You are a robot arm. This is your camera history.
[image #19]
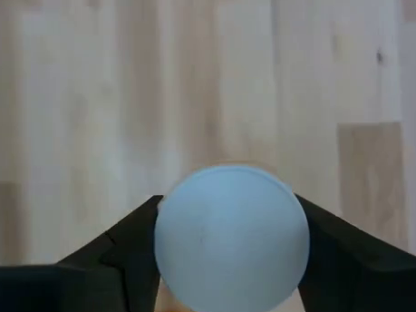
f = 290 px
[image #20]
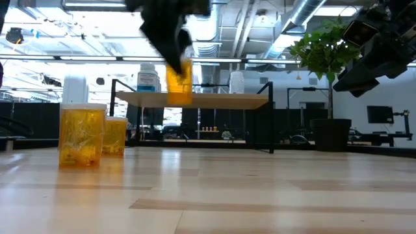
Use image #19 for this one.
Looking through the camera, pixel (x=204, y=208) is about 8.2 centimeters away.
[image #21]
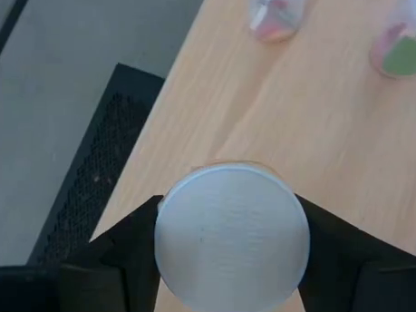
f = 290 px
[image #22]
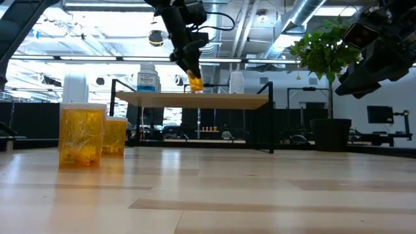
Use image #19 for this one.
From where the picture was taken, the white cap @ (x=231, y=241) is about 8.2 centimeters away.
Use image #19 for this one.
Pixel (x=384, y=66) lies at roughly 22.7 centimeters from the camera.
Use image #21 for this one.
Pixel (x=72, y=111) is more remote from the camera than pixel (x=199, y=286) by 94.1 centimeters.
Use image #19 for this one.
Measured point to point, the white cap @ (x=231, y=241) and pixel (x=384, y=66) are 21.3 centimeters apart.
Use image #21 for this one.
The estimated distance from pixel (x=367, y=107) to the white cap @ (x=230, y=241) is 13.9 centimeters.
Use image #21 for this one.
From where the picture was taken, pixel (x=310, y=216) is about 8.5 centimeters away.
